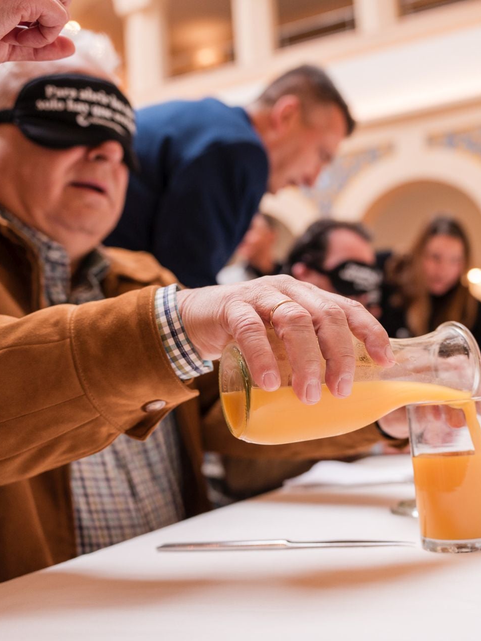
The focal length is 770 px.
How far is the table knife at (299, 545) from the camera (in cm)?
83.0
